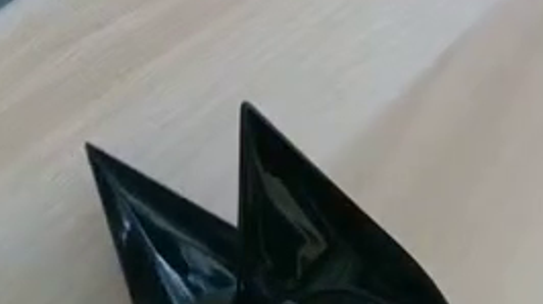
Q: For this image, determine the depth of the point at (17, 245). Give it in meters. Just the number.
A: 0.154
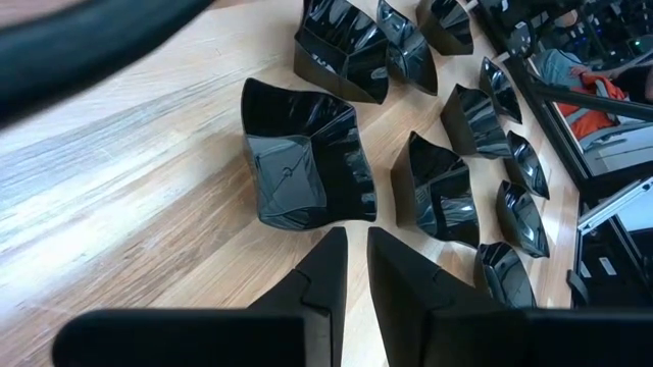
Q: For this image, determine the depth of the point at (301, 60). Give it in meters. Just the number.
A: 0.234
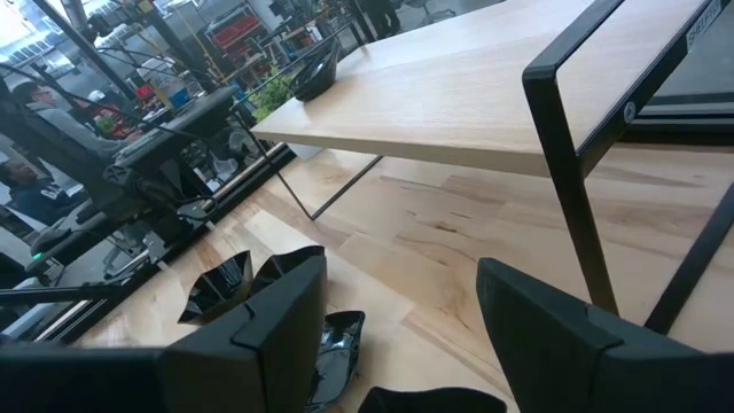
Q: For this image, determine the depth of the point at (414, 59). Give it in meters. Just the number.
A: 0.320
